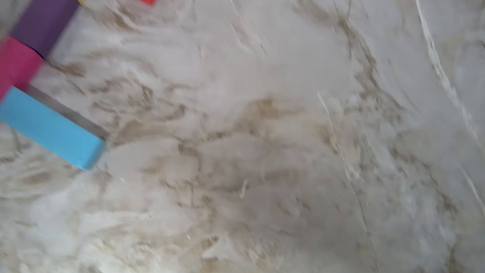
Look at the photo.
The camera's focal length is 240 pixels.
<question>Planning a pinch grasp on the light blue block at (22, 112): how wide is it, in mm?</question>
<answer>28 mm</answer>
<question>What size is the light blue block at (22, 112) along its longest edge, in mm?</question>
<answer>91 mm</answer>
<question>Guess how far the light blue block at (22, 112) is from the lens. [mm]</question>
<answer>199 mm</answer>
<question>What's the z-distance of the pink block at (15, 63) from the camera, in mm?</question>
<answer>204 mm</answer>
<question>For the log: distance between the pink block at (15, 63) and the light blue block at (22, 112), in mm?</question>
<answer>42 mm</answer>
